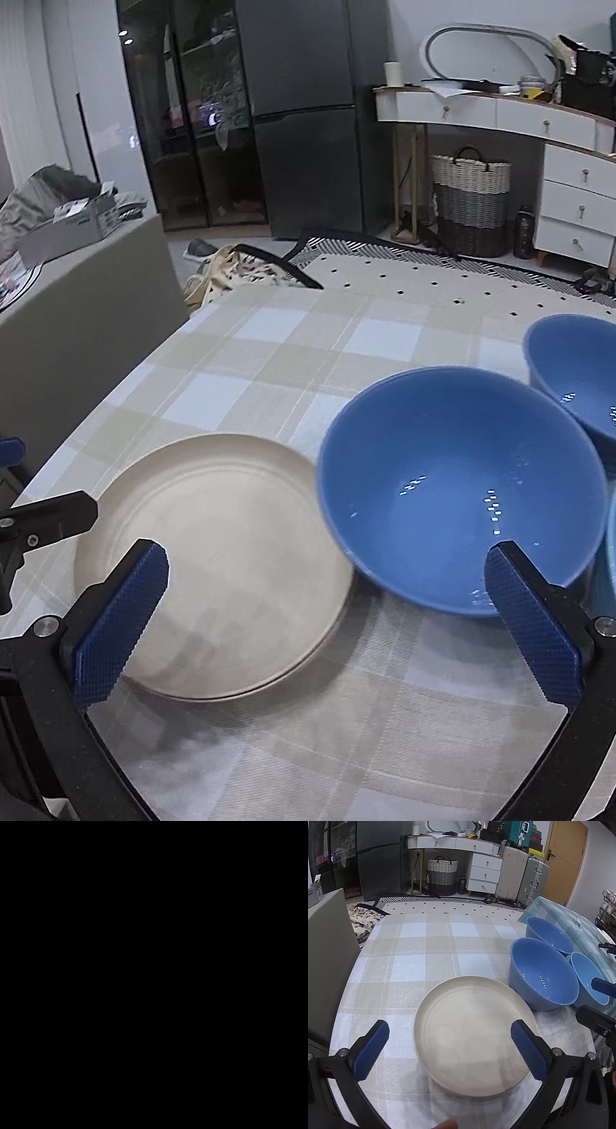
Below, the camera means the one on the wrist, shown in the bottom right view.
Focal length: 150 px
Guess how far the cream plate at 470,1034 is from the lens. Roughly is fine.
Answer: It's 22cm away.
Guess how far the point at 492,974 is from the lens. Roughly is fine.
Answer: It's 31cm away.
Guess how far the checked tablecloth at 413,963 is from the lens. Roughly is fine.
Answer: It's 30cm away.
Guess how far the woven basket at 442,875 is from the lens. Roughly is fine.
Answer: It's 126cm away.
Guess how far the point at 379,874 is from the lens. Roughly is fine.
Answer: It's 106cm away.
